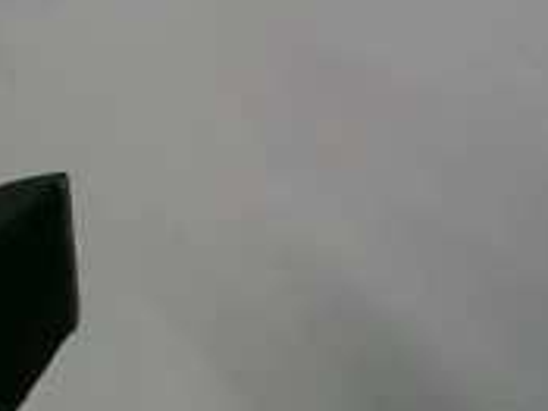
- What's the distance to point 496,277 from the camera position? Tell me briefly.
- Point 496,277 lies at roughly 7.5 in from the camera.
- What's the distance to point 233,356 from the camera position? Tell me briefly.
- Point 233,356 lies at roughly 8.0 in from the camera.
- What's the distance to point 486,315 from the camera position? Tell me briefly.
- Point 486,315 lies at roughly 7.4 in from the camera.
